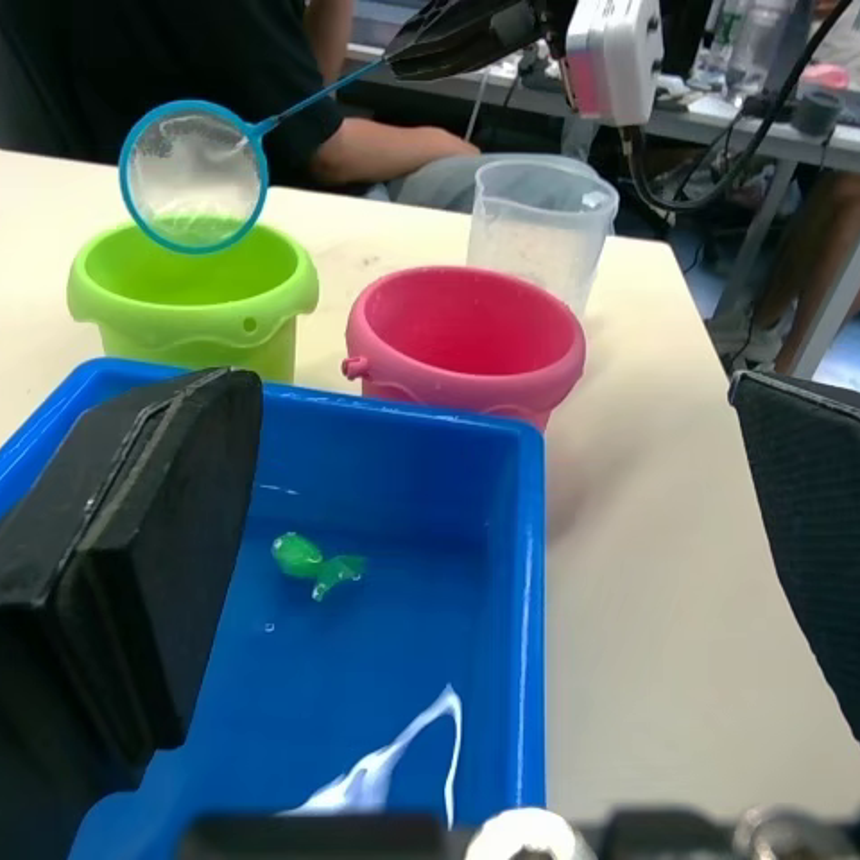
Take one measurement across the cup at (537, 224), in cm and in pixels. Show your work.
Physical size ≈ 8.3 cm
Edges: (473, 202), (602, 247)
Size in the image = √((602 - 473)² + (247 - 202)²) = 137 px
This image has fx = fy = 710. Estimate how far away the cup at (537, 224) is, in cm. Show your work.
Depth = focal length · physical size / size in the image = 710 · 8.3 / 137 = 43.0 cm
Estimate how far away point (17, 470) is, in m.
0.244
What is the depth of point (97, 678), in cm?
6.0
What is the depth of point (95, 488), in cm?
6.2
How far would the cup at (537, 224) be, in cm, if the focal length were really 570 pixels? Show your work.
Depth = focal length · physical size / size in the image = 570 · 8.3 / 137 = 34.5 cm
